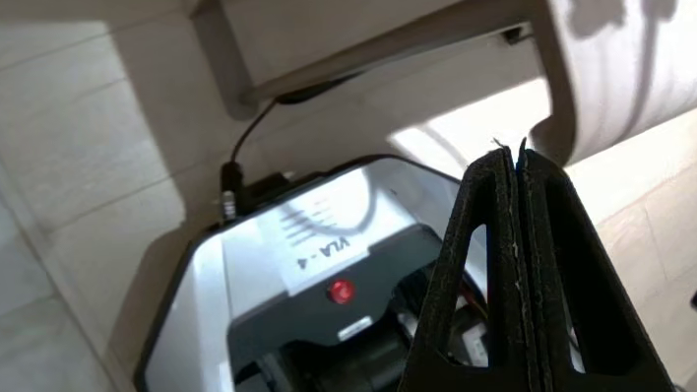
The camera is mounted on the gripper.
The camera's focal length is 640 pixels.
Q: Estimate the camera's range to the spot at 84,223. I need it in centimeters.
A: Depth: 90.5 centimetres.
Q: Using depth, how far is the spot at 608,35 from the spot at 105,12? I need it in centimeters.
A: Estimated: 77.3 centimetres.
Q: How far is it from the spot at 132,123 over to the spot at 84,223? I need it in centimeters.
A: About 14.2 centimetres, straight-line.
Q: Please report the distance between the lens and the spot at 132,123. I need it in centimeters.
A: Its depth is about 91.3 centimetres.
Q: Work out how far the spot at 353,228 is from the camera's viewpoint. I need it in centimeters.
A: 66.8 centimetres or so.
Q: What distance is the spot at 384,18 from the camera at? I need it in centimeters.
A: 102.3 centimetres or so.
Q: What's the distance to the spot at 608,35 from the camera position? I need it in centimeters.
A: 24.9 centimetres or so.
